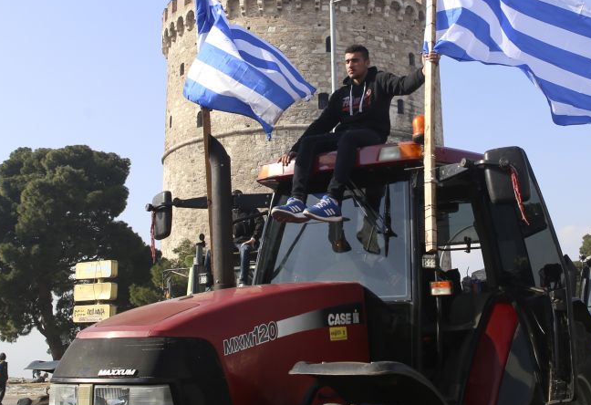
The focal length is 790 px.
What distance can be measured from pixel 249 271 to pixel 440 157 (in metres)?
1.33

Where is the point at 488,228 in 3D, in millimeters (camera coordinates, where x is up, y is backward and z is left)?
(-153, -4831, -1151)

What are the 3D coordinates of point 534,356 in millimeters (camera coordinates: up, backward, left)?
(-852, -4544, -1329)

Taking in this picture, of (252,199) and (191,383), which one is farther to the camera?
(252,199)

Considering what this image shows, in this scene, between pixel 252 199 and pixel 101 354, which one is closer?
pixel 101 354

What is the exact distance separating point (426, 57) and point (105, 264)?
9.96 metres

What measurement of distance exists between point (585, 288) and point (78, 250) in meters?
32.6

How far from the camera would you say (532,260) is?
5.01 metres

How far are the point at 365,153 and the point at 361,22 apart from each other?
38925mm

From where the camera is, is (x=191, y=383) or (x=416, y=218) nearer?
(x=191, y=383)

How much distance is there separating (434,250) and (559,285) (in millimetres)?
1310

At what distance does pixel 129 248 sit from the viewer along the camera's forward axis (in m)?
40.4

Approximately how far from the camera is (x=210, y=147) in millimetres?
4847

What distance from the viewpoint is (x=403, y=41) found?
142 ft

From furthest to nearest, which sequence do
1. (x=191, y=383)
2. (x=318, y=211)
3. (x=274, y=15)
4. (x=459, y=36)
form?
1. (x=274, y=15)
2. (x=459, y=36)
3. (x=318, y=211)
4. (x=191, y=383)

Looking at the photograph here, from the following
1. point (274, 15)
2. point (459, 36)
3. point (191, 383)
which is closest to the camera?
point (191, 383)

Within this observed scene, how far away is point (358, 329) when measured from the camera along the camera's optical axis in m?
4.07

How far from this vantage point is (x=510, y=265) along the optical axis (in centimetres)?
485

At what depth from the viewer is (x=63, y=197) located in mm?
40419

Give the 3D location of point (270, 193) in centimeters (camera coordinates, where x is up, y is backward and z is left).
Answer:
(6, -506, 16)

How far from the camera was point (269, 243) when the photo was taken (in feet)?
15.0

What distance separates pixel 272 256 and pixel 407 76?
1.34 meters

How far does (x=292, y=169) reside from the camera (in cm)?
467
